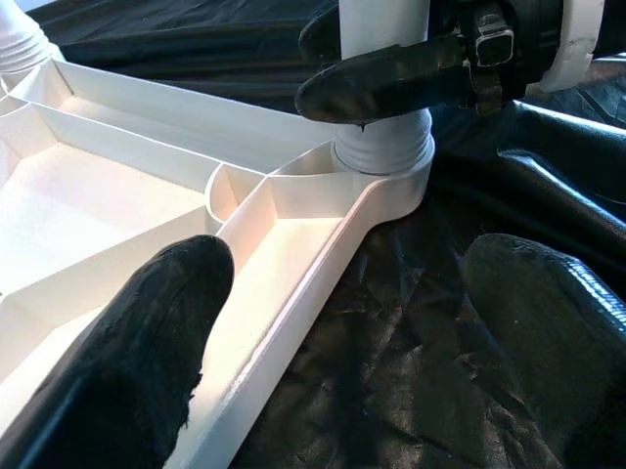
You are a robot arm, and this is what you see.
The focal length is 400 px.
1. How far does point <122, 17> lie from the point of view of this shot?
roughly 14.3 inches
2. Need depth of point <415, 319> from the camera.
roughly 5.8 inches
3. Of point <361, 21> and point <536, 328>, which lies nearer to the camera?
point <536, 328>
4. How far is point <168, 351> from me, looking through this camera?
roughly 2.6 inches
